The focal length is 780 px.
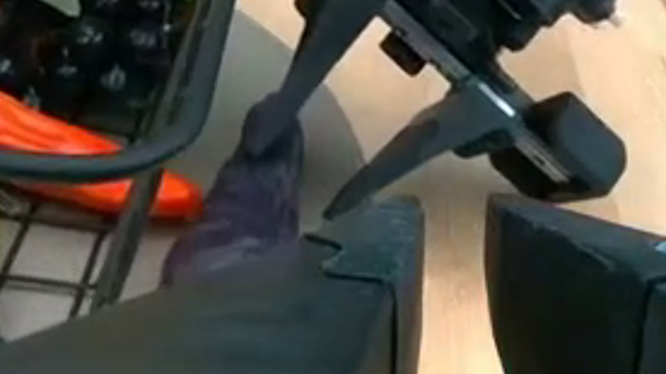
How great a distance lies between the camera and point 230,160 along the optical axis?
329 millimetres

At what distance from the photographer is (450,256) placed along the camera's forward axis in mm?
348

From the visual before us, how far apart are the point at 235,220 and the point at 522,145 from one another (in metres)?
0.117

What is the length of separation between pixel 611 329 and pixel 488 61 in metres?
0.236

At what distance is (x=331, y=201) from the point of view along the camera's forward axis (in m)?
0.351

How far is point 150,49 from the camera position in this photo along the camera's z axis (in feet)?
0.938

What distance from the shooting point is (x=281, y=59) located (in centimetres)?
41.7

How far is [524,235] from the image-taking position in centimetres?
9.0

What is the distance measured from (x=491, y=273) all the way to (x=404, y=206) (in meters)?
0.014

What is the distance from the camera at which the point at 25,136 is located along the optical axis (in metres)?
0.244

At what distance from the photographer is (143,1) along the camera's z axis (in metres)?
0.284

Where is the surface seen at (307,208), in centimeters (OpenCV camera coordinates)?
(-1.0, 0.9, 34.2)

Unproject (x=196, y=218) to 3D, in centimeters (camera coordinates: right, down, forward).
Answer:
(-5.1, 1.1, 30.3)

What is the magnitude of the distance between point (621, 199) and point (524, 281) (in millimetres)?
325

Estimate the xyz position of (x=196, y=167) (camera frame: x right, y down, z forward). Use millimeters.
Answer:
(-59, -9, 348)

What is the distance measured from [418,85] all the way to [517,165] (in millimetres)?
122

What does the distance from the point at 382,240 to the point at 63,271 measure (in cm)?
23.9

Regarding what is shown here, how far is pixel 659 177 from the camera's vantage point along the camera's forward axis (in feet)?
1.344
